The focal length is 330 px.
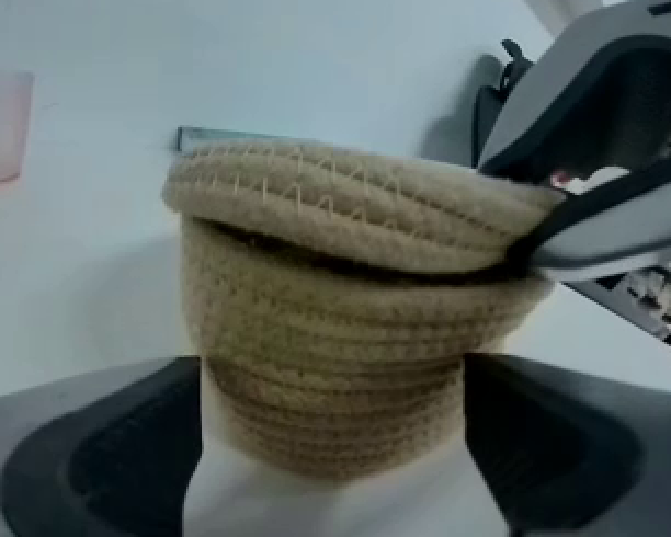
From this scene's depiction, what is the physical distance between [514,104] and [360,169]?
0.074 metres

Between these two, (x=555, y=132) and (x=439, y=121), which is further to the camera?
(x=439, y=121)

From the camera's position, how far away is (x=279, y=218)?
0.230 feet

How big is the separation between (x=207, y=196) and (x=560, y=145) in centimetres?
11.7

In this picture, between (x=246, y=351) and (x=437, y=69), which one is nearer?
(x=246, y=351)

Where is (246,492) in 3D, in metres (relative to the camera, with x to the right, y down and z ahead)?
(-0.033, 0.086, 0.118)

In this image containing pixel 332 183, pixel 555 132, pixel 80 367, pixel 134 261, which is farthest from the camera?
pixel 134 261

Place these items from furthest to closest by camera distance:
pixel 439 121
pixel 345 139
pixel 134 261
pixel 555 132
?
pixel 439 121 > pixel 345 139 > pixel 134 261 > pixel 555 132

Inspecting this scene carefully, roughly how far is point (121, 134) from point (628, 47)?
0.510 metres

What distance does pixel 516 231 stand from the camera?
0.089 metres

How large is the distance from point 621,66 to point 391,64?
0.602 metres

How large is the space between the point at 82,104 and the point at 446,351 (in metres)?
0.480

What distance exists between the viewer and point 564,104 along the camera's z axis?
3.54 inches

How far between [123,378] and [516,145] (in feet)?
0.421

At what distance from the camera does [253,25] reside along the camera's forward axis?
1.277ft

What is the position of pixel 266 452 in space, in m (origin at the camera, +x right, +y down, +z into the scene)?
(-0.023, 0.064, 0.112)

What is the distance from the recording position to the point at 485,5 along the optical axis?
0.633 m

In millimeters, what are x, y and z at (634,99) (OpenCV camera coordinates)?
(116, -58, 89)

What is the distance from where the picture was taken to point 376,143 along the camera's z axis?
0.668m

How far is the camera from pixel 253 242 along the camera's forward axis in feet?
0.255

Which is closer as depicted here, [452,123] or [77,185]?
[77,185]

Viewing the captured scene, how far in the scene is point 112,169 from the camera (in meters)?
0.315

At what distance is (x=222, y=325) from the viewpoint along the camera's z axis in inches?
3.45
